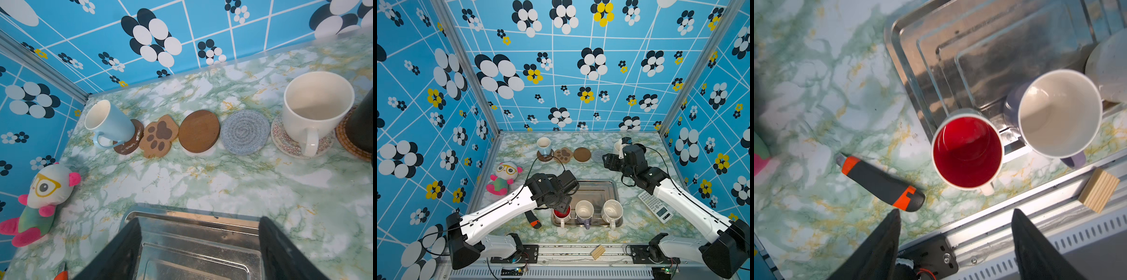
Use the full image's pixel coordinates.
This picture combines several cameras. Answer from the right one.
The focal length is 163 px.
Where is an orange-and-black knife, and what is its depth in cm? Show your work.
Location: (883, 184)
Edges: (836, 162), (921, 205)
Size in the image = √((921 - 836)² + (205 - 162)²) = 95 px
Physical size ≈ 16.6 cm
Depth = focal length × physical size / size in the image = 163 × 16.6 / 95 = 28.5 cm
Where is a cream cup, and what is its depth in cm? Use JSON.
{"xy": [1125, 71], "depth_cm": 18.0}
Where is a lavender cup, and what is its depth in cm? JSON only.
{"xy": [1060, 113], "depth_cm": 22.8}
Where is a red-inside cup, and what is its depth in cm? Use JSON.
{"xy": [967, 152], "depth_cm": 26.8}
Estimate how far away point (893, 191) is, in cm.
26.6
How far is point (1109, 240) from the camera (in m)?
0.281
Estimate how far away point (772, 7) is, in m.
0.258
